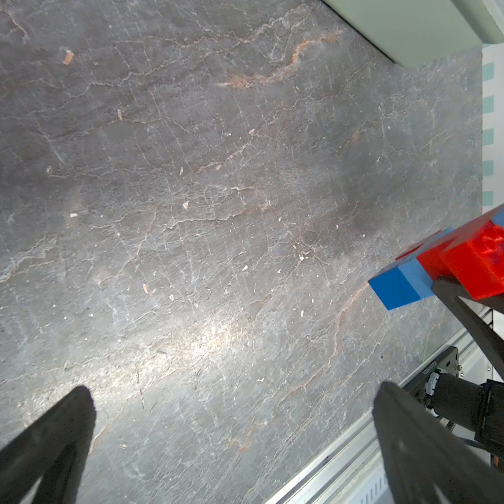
How far is the giraffe at x=471, y=258 from the tool's pointing line, up or down, in the wrist camera image? Use a full sentence. Answer: In the wrist view, the vertical jog that puts the tool tip in line with the giraffe at x=471, y=258 is 0.3 cm up.
Left or right: which way must the jaws travel to line up with the giraffe at x=471, y=258? Use a full sentence. Answer: With the gripper as reference, the giraffe at x=471, y=258 sits to the right.
Could you estimate how far the giraffe at x=471, y=258 is from the camera? Use a full sentence. Answer: The image puts the giraffe at x=471, y=258 at a depth of 17.3 cm.
